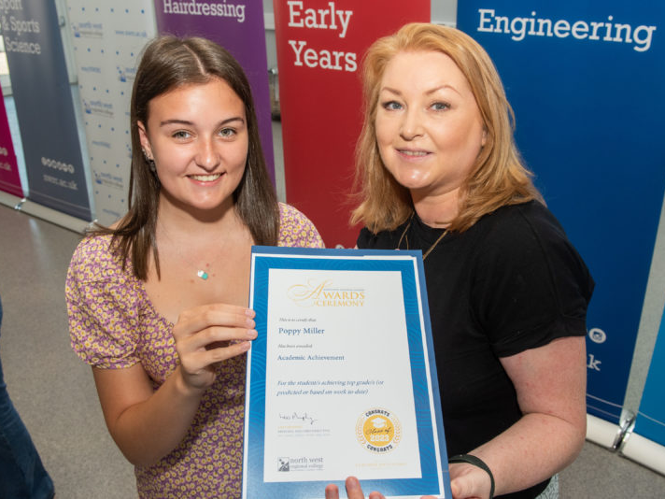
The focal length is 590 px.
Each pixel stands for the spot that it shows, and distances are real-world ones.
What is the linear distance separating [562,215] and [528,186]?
138 centimetres

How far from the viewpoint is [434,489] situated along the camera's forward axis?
1023 mm

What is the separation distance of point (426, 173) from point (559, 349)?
0.44m

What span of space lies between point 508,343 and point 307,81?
7.48 ft

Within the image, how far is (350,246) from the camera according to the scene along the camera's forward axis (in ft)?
10.5

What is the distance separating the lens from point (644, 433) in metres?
2.71

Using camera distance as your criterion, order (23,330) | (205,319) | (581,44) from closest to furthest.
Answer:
(205,319) < (581,44) < (23,330)

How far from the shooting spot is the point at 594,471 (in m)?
2.66

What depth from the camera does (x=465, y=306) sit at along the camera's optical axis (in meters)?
1.19

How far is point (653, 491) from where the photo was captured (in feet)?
8.36

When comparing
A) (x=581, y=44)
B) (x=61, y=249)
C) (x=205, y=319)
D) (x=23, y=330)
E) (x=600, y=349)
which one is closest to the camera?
(x=205, y=319)

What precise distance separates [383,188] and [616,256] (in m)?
1.41

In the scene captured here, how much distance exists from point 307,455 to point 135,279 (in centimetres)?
56

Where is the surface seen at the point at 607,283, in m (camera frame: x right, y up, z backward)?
(1.17, -0.14, -2.51)

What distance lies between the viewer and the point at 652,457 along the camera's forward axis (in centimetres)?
264

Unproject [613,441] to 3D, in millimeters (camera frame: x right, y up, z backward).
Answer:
(1312, -897, -2758)

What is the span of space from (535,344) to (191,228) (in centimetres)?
81

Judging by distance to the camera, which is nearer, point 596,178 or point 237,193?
point 237,193

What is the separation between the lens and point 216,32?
10.9 feet

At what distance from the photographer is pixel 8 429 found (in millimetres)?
2262

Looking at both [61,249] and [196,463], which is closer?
[196,463]

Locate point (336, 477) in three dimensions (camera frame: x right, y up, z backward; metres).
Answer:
(0.01, -0.40, -1.03)

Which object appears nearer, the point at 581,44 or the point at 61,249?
the point at 581,44
